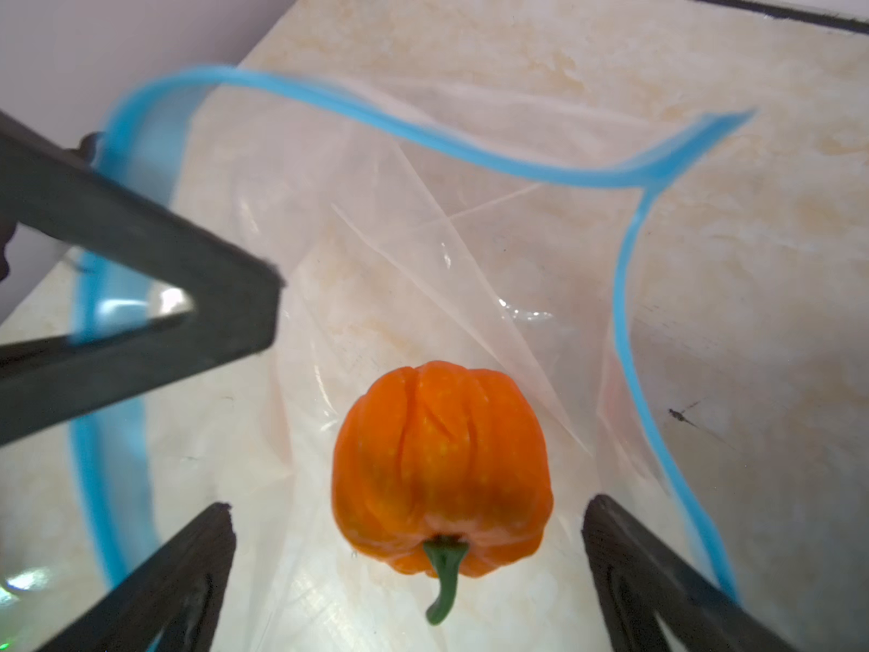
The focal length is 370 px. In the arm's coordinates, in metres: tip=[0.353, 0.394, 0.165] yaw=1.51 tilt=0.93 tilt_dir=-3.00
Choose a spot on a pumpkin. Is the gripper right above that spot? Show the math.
Pumpkin: pixel (441, 469)
Spot straight below the gripper: (410, 516)
Offset right in the image: about 0.009 m
Offset up in the image: about 0.012 m
Image right, in the arm's axes = (cos(yaw), sin(yaw)) = (cos(1.51), sin(1.51)) = (0.061, 0.998)
Image up, in the arm's axes = (-sin(yaw), cos(yaw)) = (-0.998, 0.061)
Move = offset right * image right + offset up * image up = 0.009 * (0.061, 0.998) + 0.012 * (-0.998, 0.061) = (-0.011, 0.010) m
Goal = tip + move = (0.353, 0.394) + (-0.011, 0.010) = (0.342, 0.404) m
Distance to move = sqrt((-0.011)^2 + 0.010^2) = 0.015 m
Lined up (within 0.02 m)? 0.015 < 0.02, so yes
